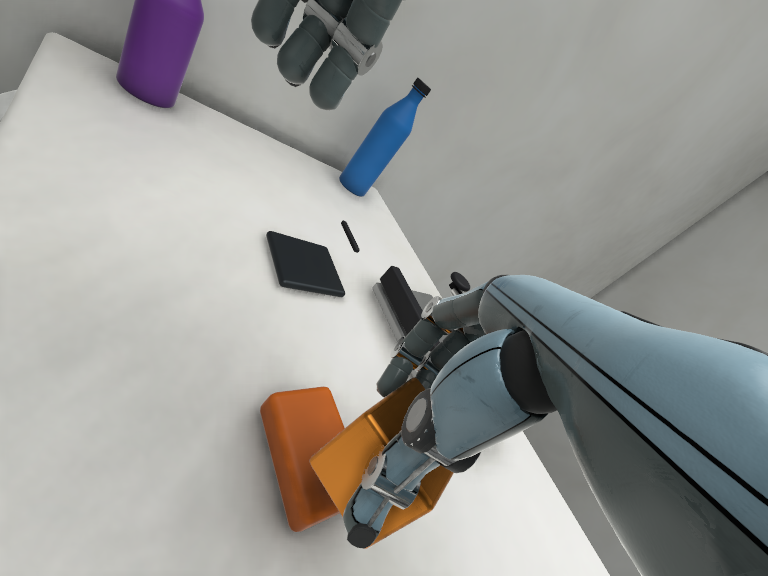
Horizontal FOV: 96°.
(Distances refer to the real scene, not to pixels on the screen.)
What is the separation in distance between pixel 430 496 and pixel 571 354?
10.5 centimetres

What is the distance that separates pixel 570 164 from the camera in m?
1.006

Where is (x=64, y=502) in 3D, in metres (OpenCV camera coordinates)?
(-0.150, 0.101, 0.163)

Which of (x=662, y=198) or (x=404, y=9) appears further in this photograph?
(x=662, y=198)

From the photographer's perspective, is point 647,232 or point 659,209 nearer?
point 659,209

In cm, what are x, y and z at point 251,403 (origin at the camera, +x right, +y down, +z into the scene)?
(-9.7, 8.4, 25.3)

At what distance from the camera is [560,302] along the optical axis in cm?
10.0

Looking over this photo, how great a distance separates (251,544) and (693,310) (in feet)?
7.042

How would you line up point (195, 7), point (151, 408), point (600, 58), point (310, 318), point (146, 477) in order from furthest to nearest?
point (600, 58) > point (195, 7) > point (310, 318) > point (151, 408) > point (146, 477)

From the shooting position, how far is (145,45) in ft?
1.281

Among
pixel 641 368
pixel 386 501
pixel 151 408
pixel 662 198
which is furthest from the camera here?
pixel 662 198

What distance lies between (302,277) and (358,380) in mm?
125

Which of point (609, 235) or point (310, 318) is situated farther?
point (609, 235)

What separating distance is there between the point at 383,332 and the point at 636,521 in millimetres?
365

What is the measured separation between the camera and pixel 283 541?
0.681ft

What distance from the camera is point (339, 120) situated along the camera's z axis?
65.2cm

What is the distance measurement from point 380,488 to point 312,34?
7.53 inches

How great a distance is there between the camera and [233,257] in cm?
34.4

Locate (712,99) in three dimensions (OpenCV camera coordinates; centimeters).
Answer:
(96.9, -55.6, 102.3)

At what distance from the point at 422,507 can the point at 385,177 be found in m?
0.732

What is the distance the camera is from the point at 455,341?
0.216 m

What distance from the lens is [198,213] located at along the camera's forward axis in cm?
35.5

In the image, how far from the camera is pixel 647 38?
0.771m
